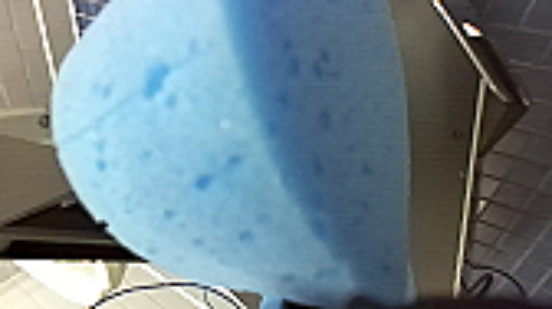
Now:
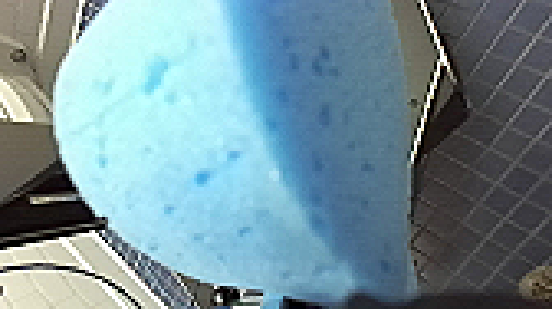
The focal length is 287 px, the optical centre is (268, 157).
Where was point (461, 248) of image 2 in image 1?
[541, 214]
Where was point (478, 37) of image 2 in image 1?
out of view
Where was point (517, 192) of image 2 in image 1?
out of view
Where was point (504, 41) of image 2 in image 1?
out of view
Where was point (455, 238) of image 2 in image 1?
[531, 205]
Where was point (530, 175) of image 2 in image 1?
out of view
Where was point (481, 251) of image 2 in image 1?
out of view
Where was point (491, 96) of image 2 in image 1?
out of view
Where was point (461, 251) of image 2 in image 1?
[541, 217]
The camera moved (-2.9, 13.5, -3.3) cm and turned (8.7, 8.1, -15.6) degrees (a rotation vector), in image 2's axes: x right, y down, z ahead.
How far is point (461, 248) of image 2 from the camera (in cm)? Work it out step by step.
Same point in image 1: (541, 214)
Lens distortion: small
Without the rotation = (541, 214) rotated by (-8.7, -8.1, 15.6) degrees = (457, 315)
Disparity in y = 315 - 248 = 67 px
Pixels from centre = 315 - 157 = 158 px
Depth = (focal length * move down - pixels from centre * move ahead) / disparity = (287 * 13.5 - 158 * (-3.3)) / 67 = (3874.5 - (-521.4)) / 67 = 4395.9 / 67 = 65.6 cm
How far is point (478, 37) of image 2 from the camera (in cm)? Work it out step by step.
Same point in image 1: out of view, so can't triangulate
Estimated depth ~ 56.8 cm
